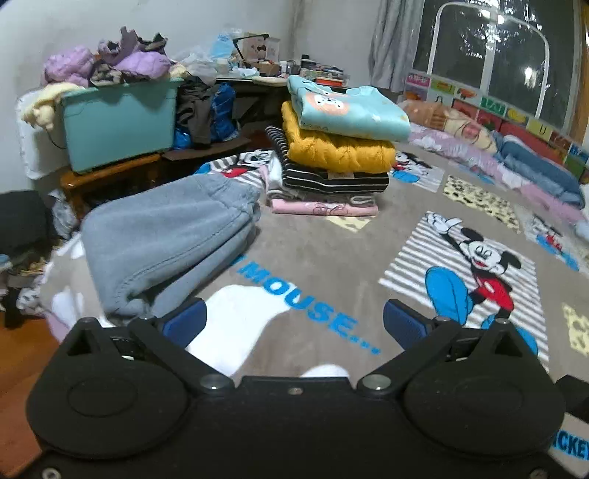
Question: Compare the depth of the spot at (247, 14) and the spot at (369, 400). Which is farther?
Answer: Of the spot at (247, 14) and the spot at (369, 400), the one farther from the camera is the spot at (247, 14).

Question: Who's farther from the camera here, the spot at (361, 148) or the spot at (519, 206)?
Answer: Out of the spot at (361, 148) and the spot at (519, 206), the one further from the camera is the spot at (519, 206).

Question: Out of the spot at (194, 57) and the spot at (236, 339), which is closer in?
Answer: Between the spot at (194, 57) and the spot at (236, 339), the one that comes first in depth is the spot at (236, 339).

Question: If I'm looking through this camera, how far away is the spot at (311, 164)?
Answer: The camera is separated from the spot at (311, 164) by 421 mm.

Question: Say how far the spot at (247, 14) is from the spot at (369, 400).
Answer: distance from the spot at (247, 14) to the spot at (369, 400) is roughly 1994 mm

